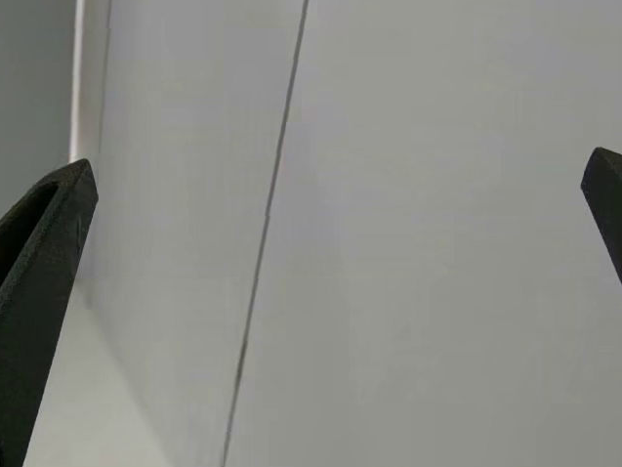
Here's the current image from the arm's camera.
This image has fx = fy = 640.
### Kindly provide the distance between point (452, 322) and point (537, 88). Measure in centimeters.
12.0

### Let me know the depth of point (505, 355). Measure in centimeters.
29.4

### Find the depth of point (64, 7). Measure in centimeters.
74.6

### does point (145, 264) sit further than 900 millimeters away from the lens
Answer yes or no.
no

